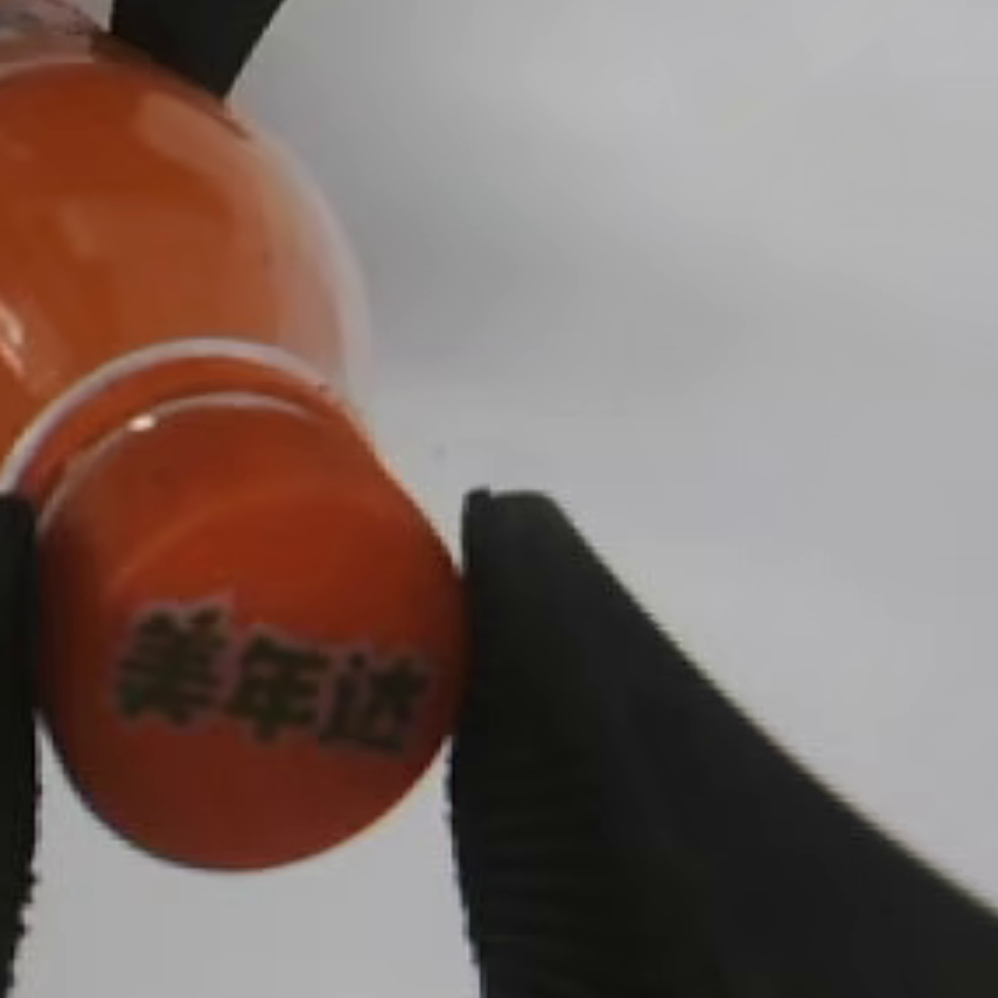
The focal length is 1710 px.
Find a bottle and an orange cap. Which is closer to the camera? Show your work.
Bottle: at (47, 281), depth ≈ 14.4 cm
Orange cap: at (250, 597), depth ≈ 10.7 cm
Depths: 10.7 < 14.4
Answer: orange cap
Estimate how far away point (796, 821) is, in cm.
8.0
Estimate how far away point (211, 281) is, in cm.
14.7
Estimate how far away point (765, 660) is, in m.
0.427
